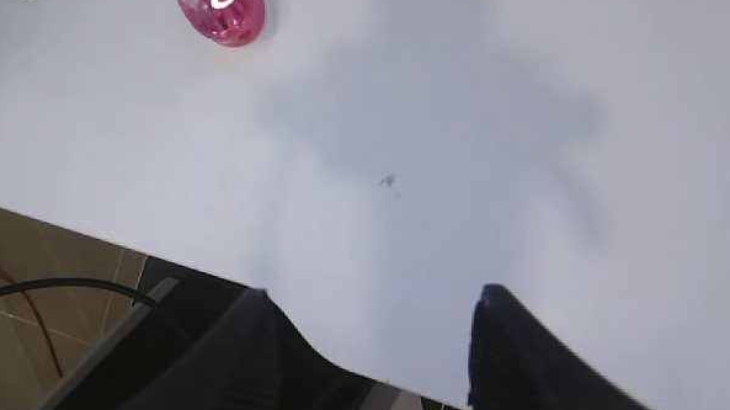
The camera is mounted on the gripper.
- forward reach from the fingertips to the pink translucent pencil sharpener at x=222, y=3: 21.1 centimetres
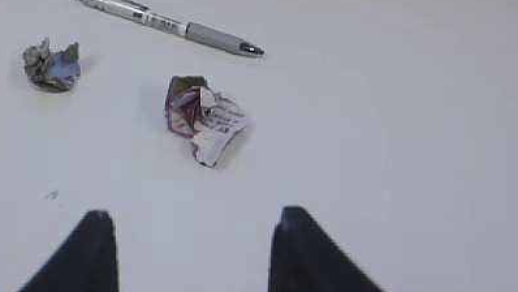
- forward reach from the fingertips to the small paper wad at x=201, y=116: 25.1 centimetres
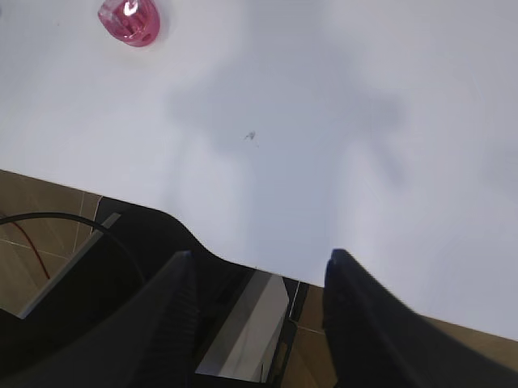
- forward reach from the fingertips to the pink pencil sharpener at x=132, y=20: 20.5 centimetres
